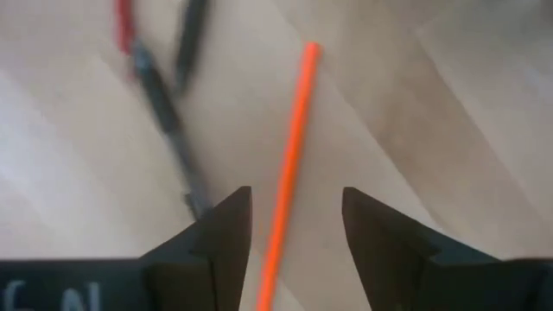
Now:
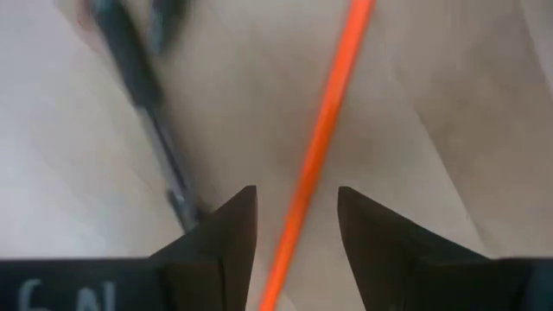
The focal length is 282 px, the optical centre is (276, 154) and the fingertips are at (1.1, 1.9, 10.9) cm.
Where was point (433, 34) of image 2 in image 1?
[367, 70]
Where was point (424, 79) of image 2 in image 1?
[367, 102]
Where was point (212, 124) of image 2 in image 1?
[217, 143]
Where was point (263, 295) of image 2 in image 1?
[260, 285]
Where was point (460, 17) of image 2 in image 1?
[383, 59]
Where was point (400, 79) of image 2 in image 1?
[349, 102]
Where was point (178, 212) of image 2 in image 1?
[192, 210]
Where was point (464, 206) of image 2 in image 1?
[417, 195]
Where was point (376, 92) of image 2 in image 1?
[332, 112]
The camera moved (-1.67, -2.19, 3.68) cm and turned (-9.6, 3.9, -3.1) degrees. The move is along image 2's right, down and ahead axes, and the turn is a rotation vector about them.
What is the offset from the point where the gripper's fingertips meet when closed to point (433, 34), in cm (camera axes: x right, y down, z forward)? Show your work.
Match in image 1: (367, 70)
Lens distortion: small
Without the rotation = (367, 70) rotated by (9.6, -3.9, 3.1) degrees = (357, 23)
Shift in x = 357 − 433 = -76 px
Pixels from centre = 357 − 276 = 81 px
Depth = (focal length × move right − pixels from centre × move ahead) ÷ shift = (282 × (-1.67) − 81 × 3.68) ÷ (-76) = (-470.94 − 298.08) ÷ (-76) = -769.02 ÷ (-76) = 10.1 cm
Right of the camera = (x − centre x) × depth ÷ focal length = (433 − 276) × 10.1 ÷ 282 = 5.6 cm
Down from the camera = (y − centre y) × depth ÷ focal length = (34 − 154) × 10.1 ÷ 282 = -4.3 cm
Offset = (right, down, depth) − fingertips = (5.6, -4.3, 10.1) − (1.1, 1.9, 10.9) = (4.5, -6.2, -0.8) cm
Between the fingers? no
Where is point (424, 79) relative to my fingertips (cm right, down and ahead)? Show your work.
Match in image 1: (367, 102)
Lens distortion: small
Without the rotation = (367, 102) rotated by (9.6, -3.9, 3.1) degrees = (354, 57)
Shift in x = 354 − 424 = -70 px
Pixels from centre = 354 − 276 = 78 px
Depth = (focal length × move right − pixels from centre × move ahead) ÷ shift = (282 × (-1.67) − 78 × 3.68) ÷ (-70) = (-470.94 − 287.04) ÷ (-70) = -757.98 ÷ (-70) = 10.8 cm
Right of the camera = (x − centre x) × depth ÷ focal length = (424 − 276) × 10.8 ÷ 282 = 5.7 cm
Down from the camera = (y − centre y) × depth ÷ focal length = (79 − 154) × 10.8 ÷ 282 = -2.9 cm
Offset = (right, down, depth) − fingertips = (5.7, -2.9, 10.8) − (1.1, 1.9, 10.9) = (4.6, -4.8, -0.1) cm
Between the fingers? no
